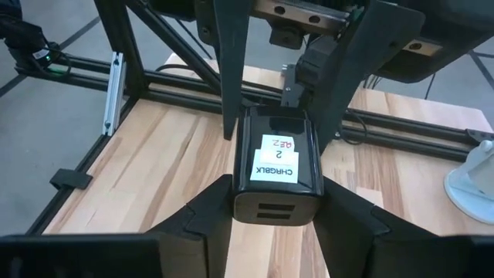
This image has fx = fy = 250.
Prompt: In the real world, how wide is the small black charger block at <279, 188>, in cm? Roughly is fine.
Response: I'd put it at 3 cm.

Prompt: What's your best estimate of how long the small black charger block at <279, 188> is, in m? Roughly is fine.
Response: It comes to about 0.05 m.

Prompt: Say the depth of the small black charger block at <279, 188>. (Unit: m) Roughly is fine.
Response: 0.08 m from the camera.

